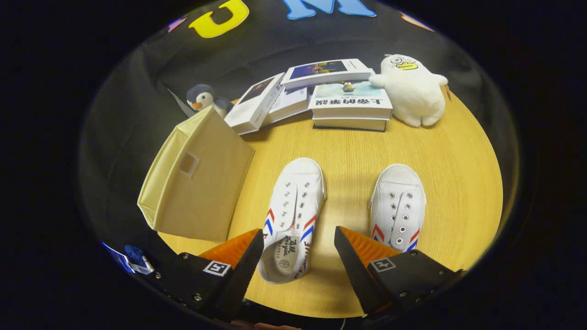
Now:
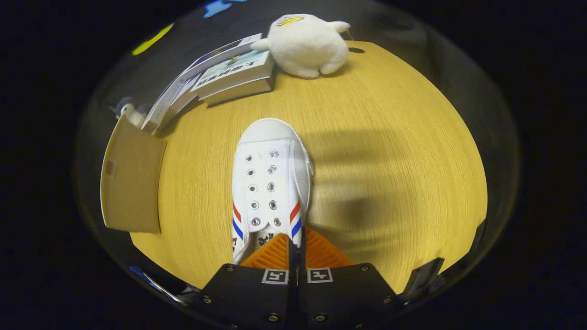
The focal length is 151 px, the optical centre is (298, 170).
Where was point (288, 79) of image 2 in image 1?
[395, 122]
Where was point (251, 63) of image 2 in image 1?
[377, 101]
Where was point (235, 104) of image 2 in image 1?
[350, 135]
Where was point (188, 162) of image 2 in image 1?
hidden
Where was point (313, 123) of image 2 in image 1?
[421, 172]
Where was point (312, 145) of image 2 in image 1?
hidden
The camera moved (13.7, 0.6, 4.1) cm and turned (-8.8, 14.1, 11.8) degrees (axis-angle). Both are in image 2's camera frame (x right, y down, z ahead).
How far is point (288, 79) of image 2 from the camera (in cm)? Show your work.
Match in image 1: (395, 122)
Lens distortion: too large to triangulate
Depth: about 25.3 cm
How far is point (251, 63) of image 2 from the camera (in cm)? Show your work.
Match in image 1: (377, 101)
Lens distortion: too large to triangulate
Depth: about 18.9 cm
